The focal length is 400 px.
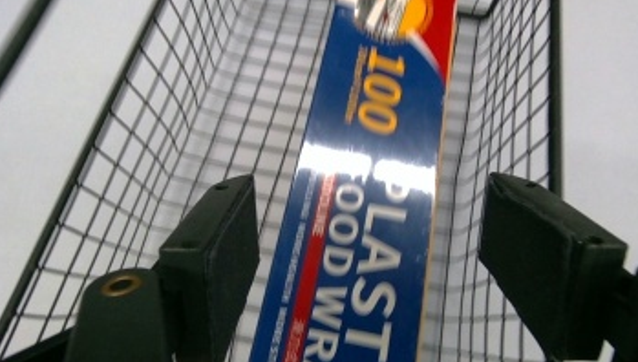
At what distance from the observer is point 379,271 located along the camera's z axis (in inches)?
5.14

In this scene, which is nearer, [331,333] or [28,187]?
[331,333]

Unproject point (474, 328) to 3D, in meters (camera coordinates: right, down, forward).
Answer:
(0.070, 0.067, 0.178)

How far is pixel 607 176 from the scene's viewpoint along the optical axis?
19.7 centimetres

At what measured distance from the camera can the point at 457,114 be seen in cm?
21.2

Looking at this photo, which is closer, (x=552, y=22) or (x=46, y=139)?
(x=552, y=22)

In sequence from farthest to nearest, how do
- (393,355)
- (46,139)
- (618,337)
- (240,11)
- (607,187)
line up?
(240,11) → (46,139) → (607,187) → (393,355) → (618,337)

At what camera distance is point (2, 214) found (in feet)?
0.666

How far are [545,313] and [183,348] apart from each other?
0.062 m

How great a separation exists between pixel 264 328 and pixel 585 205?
0.553 ft

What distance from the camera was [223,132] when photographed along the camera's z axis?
21.5cm

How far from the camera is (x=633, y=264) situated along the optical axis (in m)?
0.183

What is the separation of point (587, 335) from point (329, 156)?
9.7cm

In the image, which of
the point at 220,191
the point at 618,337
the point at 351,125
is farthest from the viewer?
the point at 351,125

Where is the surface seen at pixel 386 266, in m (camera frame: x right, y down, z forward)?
(0.022, 0.028, 0.131)

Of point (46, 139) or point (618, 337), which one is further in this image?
point (46, 139)

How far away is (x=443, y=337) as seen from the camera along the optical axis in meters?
0.176

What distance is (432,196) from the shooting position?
0.456ft

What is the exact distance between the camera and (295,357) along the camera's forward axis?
123mm

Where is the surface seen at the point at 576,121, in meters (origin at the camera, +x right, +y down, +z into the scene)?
(0.140, -0.032, 0.208)

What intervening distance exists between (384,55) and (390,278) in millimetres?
88

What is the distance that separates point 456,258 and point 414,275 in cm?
6.8

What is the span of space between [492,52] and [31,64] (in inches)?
10.52
